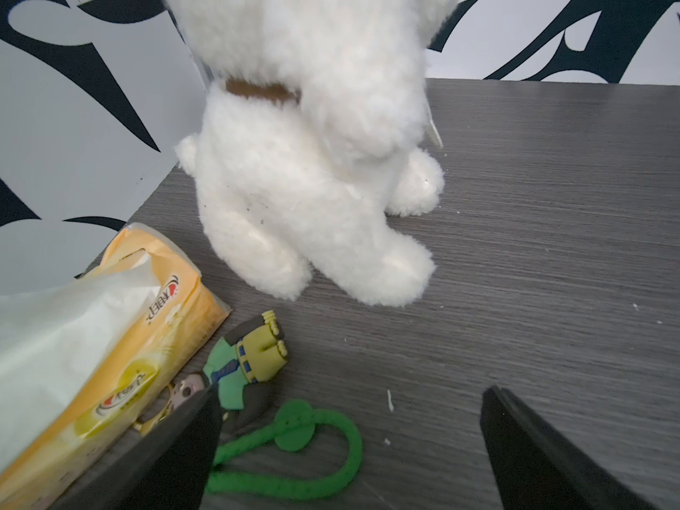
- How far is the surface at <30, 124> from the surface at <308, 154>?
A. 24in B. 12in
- B.
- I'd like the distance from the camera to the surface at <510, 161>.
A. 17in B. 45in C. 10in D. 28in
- C.
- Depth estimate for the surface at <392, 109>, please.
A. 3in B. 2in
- A.
